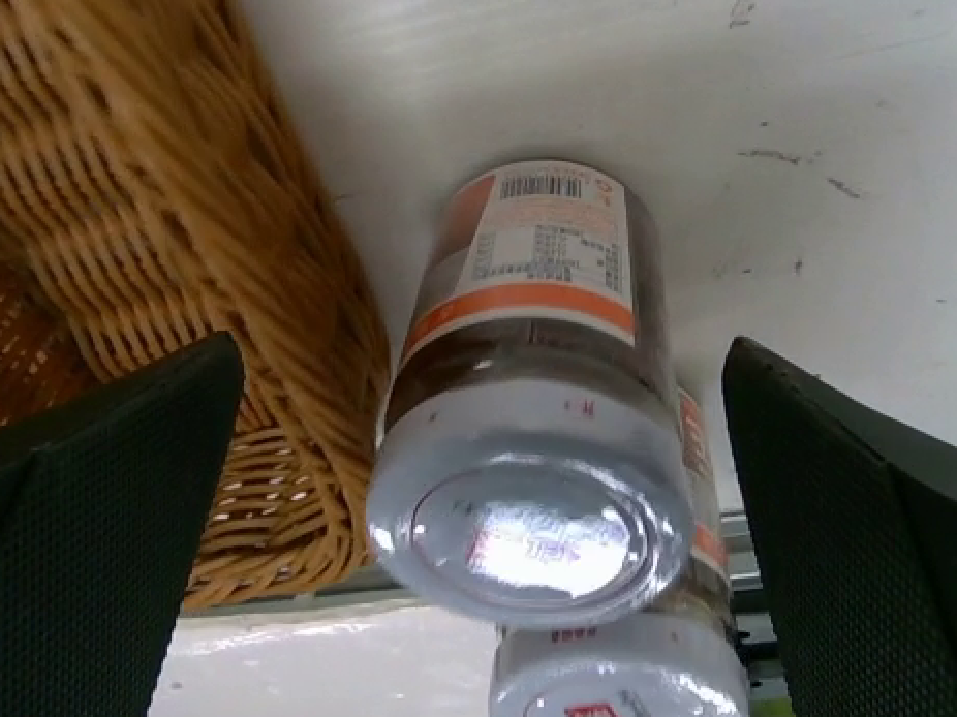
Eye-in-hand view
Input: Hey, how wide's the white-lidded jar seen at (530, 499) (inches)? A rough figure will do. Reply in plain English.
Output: The real-world width of the white-lidded jar seen at (530, 499) is close to 2 inches.
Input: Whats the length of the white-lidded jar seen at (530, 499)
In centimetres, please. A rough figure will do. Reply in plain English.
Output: In real life, the white-lidded jar seen at (530, 499) is about 10 centimetres long.
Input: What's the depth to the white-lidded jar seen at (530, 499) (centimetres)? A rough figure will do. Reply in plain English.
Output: Seen from the camera, the white-lidded jar seen at (530, 499) lies at a depth of 14 centimetres.
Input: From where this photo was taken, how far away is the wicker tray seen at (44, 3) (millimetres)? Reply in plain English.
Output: The wicker tray seen at (44, 3) is at a depth of 129 millimetres.
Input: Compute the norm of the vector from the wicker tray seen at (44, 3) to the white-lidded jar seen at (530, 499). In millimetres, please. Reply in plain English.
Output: The 3D distance between the wicker tray seen at (44, 3) and the white-lidded jar seen at (530, 499) comes to 115 millimetres.
